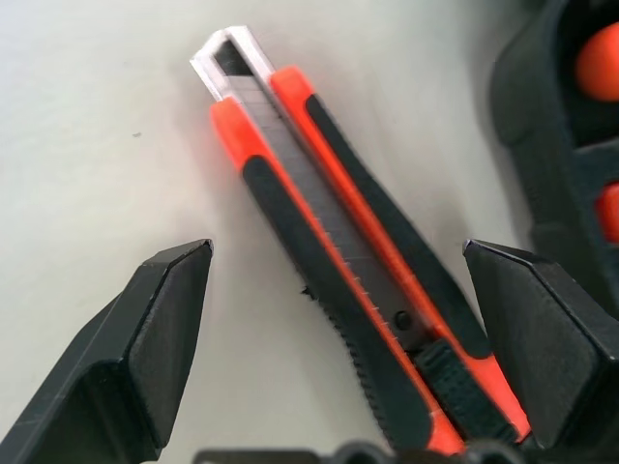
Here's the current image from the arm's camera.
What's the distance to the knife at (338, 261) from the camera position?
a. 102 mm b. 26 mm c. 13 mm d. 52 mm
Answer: a
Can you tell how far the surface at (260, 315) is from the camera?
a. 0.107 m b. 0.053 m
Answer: a
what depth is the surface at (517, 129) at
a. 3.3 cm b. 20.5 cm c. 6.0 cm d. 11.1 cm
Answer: d
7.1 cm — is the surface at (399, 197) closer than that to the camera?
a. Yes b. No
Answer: b
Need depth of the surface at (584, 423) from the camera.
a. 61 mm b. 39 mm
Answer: a
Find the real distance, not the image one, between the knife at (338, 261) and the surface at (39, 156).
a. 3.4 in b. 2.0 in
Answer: a
